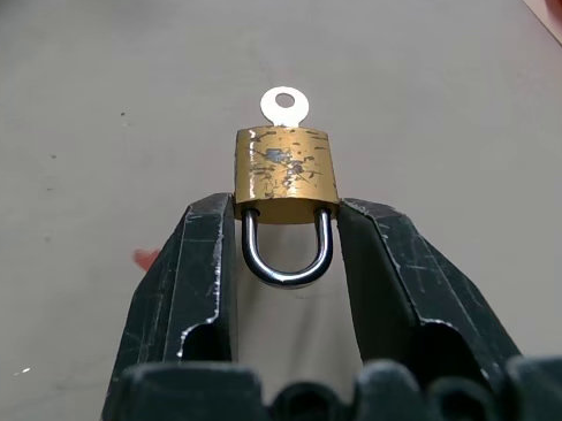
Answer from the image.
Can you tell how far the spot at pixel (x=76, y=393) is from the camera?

approximately 10.4 cm

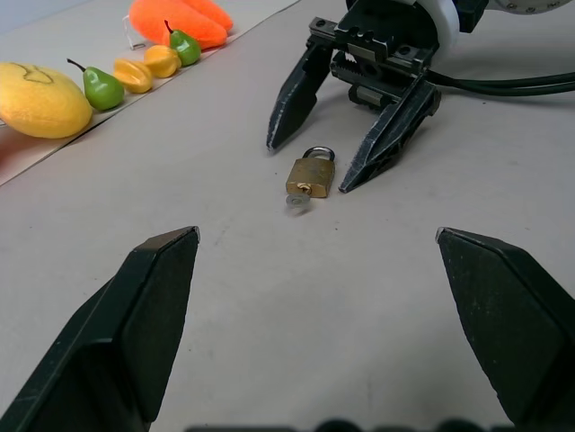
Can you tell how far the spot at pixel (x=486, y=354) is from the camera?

approximately 7.9 cm

